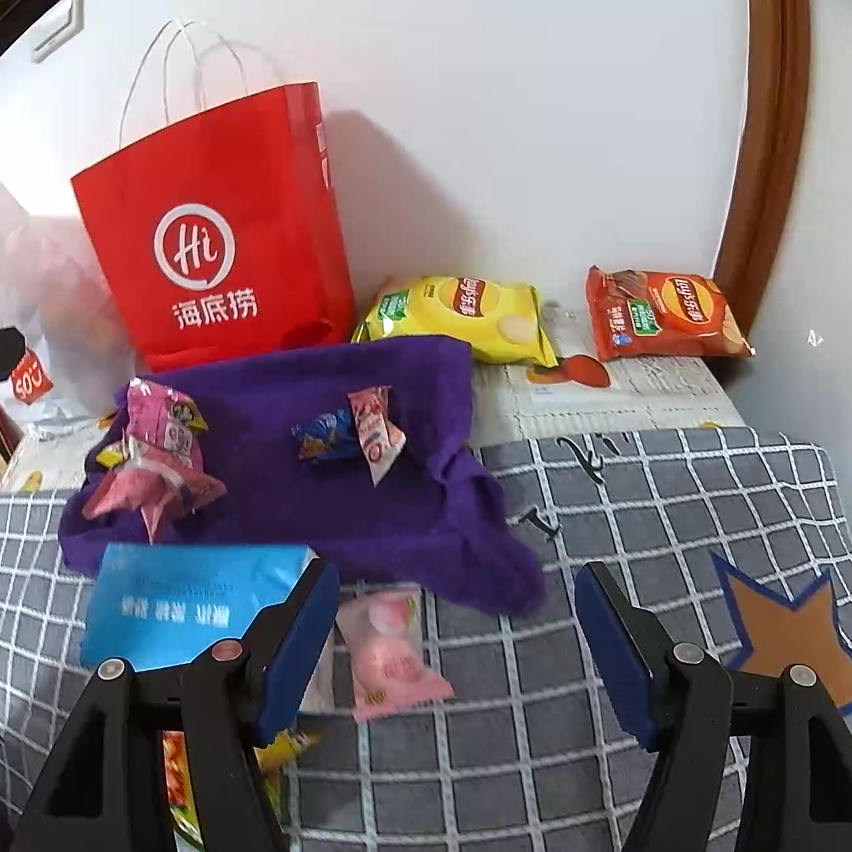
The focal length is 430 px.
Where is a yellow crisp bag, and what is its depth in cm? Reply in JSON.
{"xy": [470, 316], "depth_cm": 38.8}
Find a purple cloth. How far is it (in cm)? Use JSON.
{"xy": [380, 512], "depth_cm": 27.7}
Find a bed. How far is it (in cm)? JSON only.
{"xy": [656, 512], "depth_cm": 27.8}
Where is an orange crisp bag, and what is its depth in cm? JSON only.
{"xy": [663, 316], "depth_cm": 39.8}
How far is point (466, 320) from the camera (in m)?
0.384
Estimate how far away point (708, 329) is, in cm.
39.1
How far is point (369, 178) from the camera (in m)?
0.356
